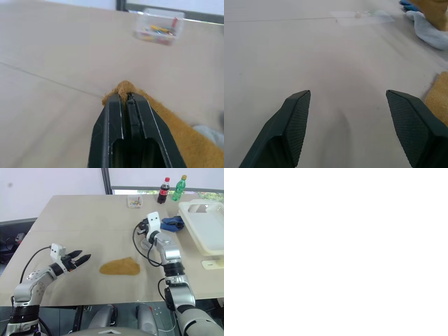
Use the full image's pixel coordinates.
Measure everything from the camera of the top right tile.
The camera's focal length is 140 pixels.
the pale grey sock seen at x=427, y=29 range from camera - 29.7 cm
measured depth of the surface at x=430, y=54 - 26.4 cm
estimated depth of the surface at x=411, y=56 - 24.2 cm
